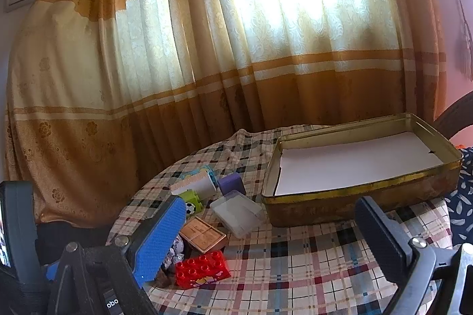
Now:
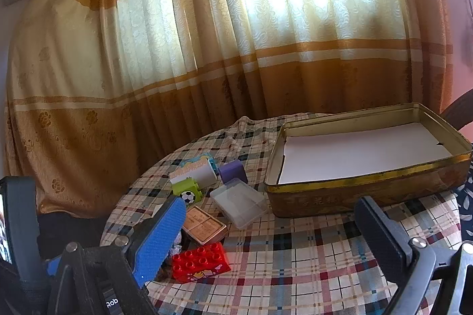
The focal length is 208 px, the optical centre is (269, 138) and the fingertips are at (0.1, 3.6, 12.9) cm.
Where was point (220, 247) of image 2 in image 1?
[221, 255]
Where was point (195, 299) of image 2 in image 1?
[198, 303]
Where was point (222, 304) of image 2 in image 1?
[223, 307]
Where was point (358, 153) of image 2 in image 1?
[352, 164]
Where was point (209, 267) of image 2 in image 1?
[210, 273]
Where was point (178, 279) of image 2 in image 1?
[181, 285]
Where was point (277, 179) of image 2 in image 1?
[274, 191]
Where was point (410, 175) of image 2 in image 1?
[400, 184]
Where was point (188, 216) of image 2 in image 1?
[189, 226]
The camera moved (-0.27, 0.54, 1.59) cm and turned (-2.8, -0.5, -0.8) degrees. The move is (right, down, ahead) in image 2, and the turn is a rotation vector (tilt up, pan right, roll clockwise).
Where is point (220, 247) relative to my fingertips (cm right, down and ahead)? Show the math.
Same point in image 1: (221, 255)
Lens distortion: too large to triangulate
Estimated depth: about 20.1 cm
Right of the camera: about -5.4 cm
Down from the camera: about 12.0 cm
Offset = (right, down, depth) - fingertips = (-5.4, 12.0, 20.1) - (0.1, 3.6, 12.9) = (-5.5, 8.4, 7.2) cm
Between the fingers? no
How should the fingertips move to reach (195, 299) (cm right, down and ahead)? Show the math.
Same point in image 1: (198, 303)
Lens distortion: too large to triangulate
Estimated depth: about 15.2 cm
Right of the camera: about -7.4 cm
Down from the camera: about 16.1 cm
Offset = (right, down, depth) - fingertips = (-7.4, 16.1, 15.2) - (0.1, 3.6, 12.9) = (-7.5, 12.5, 2.3) cm
Between the fingers? no
